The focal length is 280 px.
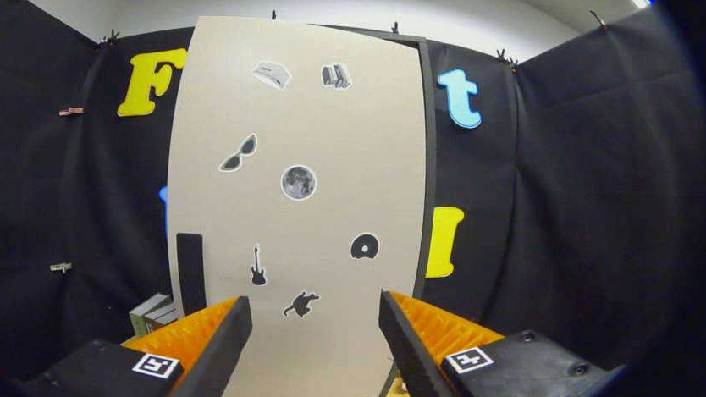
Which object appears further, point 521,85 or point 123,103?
point 521,85

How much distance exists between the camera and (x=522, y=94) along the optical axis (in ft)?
3.279

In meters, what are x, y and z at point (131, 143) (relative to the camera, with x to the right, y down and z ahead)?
(-0.725, -0.201, 0.686)

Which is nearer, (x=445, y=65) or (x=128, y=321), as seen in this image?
(x=128, y=321)

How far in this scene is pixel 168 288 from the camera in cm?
72.1

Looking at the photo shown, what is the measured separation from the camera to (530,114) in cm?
97.5

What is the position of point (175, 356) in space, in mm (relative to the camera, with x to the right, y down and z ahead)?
(-63, 72, 73)

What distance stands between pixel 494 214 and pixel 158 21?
5.586ft

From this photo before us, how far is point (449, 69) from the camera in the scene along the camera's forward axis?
97.2 cm

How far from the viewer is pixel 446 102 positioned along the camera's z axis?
3.131ft

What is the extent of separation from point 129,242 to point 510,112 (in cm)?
156.3

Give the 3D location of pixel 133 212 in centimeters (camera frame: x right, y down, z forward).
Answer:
(-70.5, 6.5, 69.6)

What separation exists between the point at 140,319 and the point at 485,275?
114.7cm

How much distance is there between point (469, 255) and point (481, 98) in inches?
27.76

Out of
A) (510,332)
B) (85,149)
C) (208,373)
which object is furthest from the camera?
(510,332)

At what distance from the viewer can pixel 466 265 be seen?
38.32 inches

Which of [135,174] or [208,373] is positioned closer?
[208,373]

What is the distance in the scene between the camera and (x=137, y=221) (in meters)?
0.700

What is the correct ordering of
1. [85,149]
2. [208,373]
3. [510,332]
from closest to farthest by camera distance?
[208,373] < [85,149] < [510,332]

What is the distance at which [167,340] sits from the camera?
0.081 metres

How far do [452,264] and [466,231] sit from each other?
0.147 meters

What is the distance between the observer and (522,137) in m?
0.999

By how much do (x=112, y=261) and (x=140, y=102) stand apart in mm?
656
